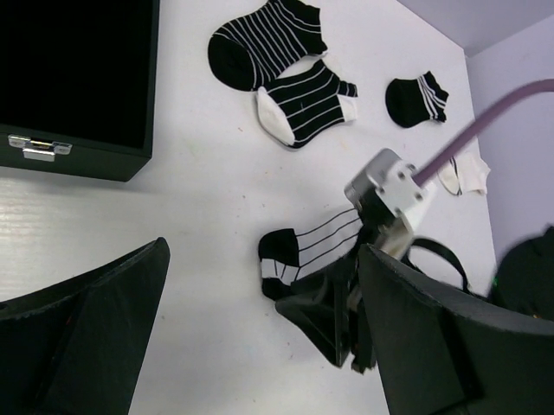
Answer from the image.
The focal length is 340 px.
<question>camera frame (x right, y up, z backward): where is the sock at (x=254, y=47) relative to the fingertip point, in mm?</question>
<answer>(-19, 210, -249)</answer>
<question>Give the vector from the gripper fingertips to the latch in mm, in the camera frame with x right, y up, z backward.</question>
<answer>(-143, 54, -59)</answer>
